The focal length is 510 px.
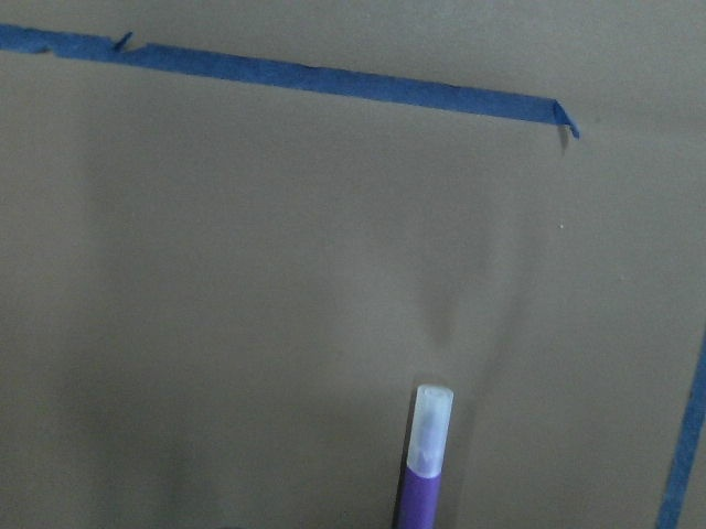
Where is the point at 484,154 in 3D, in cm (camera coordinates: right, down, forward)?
(5.4, -4.5, 21.1)

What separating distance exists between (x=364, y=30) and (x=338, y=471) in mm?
191

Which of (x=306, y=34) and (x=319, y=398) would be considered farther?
(x=319, y=398)

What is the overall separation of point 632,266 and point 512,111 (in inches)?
3.32

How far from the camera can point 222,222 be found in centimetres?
21.5

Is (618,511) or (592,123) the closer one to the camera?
(592,123)

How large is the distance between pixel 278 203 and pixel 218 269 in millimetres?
38

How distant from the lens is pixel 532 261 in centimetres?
21.8

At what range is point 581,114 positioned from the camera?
0.209m

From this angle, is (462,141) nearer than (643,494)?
Yes

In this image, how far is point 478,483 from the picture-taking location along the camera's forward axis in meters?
0.234

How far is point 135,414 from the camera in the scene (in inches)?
8.96

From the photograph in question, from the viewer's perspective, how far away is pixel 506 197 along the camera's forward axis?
0.214 metres

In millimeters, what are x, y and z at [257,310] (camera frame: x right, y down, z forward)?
(-42, 21, 221)

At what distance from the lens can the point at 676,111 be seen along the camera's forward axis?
0.686 feet

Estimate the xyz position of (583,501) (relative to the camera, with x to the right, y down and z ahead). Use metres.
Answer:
(0.106, 0.111, 0.236)

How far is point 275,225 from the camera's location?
215 millimetres

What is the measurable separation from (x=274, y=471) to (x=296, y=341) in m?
0.062

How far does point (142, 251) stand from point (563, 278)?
18.0 cm

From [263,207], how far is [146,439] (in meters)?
0.118

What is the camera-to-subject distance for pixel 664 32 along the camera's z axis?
8.05 inches
